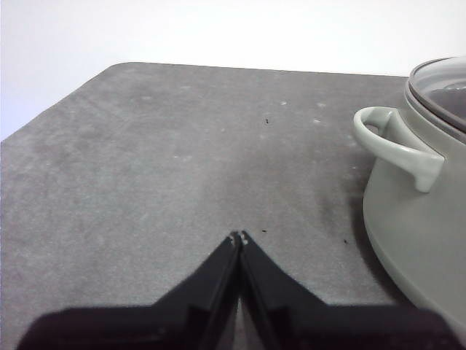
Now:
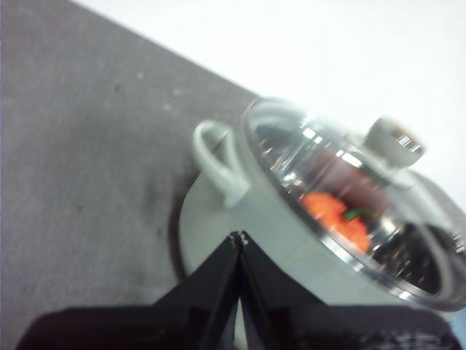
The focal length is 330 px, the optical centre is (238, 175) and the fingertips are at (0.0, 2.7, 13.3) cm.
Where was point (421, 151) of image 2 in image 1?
out of view
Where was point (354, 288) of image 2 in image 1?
out of view
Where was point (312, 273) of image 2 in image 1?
out of view
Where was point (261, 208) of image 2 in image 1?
out of view
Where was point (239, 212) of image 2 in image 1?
[439, 191]
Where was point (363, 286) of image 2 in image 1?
out of view
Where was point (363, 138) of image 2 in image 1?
out of view
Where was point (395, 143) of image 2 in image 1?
out of view
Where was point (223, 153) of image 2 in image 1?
[396, 133]
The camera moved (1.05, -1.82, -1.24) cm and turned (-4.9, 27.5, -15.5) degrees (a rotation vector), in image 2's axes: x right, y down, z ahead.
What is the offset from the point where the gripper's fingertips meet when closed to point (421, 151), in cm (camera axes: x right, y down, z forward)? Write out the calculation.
In image 1: out of view, so can't triangulate
Estimated depth: about 25.8 cm
Right of the camera = (x - centre x) * depth / focal length = (421 - 238) * 25.8 / 330 = 14.3 cm
Down from the camera = (y - centre y) * depth / focal length = (151 - 175) * 25.8 / 330 = -1.9 cm
Offset = (right, down, depth) - fingertips = (14.3, -1.9, 25.8) - (0.0, 2.7, 13.3) = (14.3, -4.6, 12.5) cm
Is that point where the fingertips would close? no
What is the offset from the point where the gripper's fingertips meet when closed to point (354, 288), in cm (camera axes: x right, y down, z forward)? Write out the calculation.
In image 1: out of view, so can't triangulate
Estimated depth: about 20.8 cm
Right of the camera = (x - centre x) * depth / focal length = (354 - 238) * 20.8 / 330 = 7.3 cm
Down from the camera = (y - centre y) * depth / focal length = (288 - 175) * 20.8 / 330 = 7.1 cm
Offset = (right, down, depth) - fingertips = (7.3, 7.1, 20.8) - (0.0, 2.7, 13.3) = (7.3, 4.4, 7.5) cm
Is that point where the fingertips would close? no
